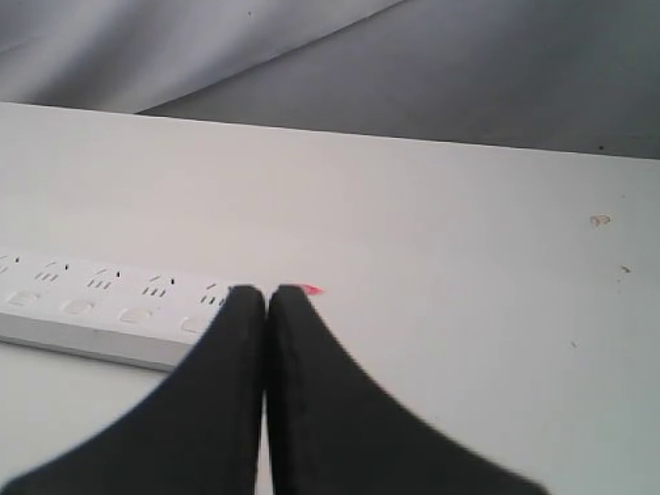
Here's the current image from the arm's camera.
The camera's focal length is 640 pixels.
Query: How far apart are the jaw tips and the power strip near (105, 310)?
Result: Roughly 31.4 cm
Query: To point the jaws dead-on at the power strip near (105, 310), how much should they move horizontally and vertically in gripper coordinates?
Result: Left: 9.6 cm and down: 14.7 cm
